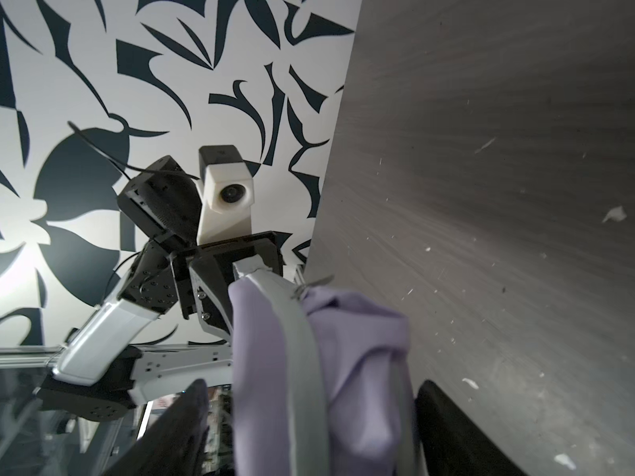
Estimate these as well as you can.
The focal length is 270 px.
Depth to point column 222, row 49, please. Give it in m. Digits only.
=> 0.571
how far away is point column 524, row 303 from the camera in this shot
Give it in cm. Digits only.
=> 21.2
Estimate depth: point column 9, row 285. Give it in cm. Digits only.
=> 61.1
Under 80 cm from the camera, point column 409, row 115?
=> Yes.
